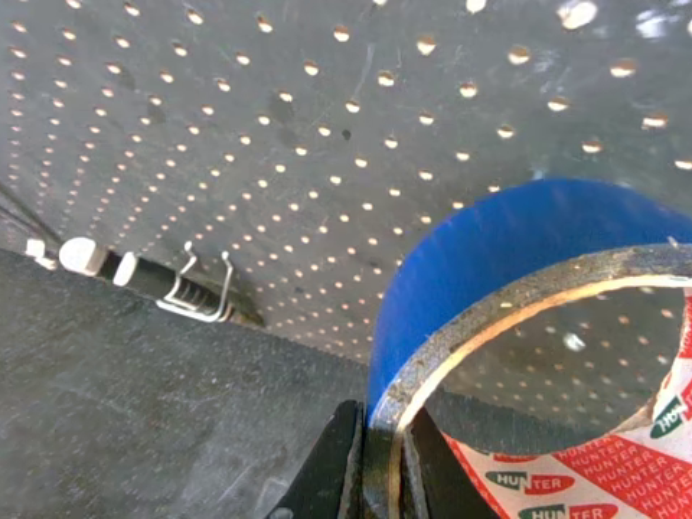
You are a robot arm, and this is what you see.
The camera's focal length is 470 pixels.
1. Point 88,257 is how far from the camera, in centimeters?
Around 24.5 centimeters.
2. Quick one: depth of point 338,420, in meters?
I'd say 0.088 meters.
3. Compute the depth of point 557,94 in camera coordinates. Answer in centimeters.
Maybe 12.3 centimeters.
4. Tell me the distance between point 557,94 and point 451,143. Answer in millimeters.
They're about 37 millimeters apart.
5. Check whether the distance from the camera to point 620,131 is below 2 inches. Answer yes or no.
no
